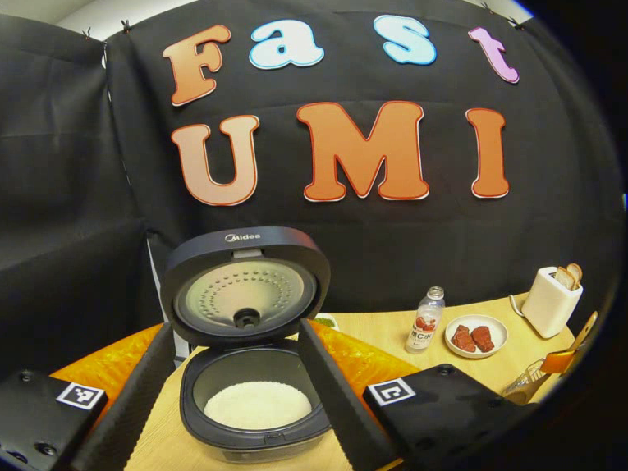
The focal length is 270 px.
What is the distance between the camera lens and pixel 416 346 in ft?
1.89

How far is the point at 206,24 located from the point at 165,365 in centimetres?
110.1

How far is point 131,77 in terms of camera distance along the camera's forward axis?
67.6 cm

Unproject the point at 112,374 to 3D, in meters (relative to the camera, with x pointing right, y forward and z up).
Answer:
(-0.073, 0.068, -0.068)

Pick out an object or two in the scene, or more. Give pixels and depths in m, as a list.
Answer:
- open rice cooker (254, 402): 0.377 m

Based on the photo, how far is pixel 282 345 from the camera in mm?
438

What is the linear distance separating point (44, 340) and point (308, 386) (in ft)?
2.28

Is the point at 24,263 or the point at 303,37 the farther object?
the point at 303,37

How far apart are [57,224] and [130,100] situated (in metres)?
0.64

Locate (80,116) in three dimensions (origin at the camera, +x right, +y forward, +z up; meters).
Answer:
(-0.769, 0.535, 0.475)

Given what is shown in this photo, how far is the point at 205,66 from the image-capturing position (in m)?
0.65

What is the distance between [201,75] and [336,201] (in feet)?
2.14

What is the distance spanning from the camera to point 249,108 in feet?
2.24

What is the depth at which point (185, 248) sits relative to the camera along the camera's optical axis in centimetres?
26.9

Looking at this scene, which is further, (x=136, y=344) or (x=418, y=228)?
(x=418, y=228)

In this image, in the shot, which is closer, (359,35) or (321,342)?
(321,342)

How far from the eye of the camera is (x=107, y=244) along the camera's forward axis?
2.163ft

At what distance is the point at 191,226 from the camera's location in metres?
0.85
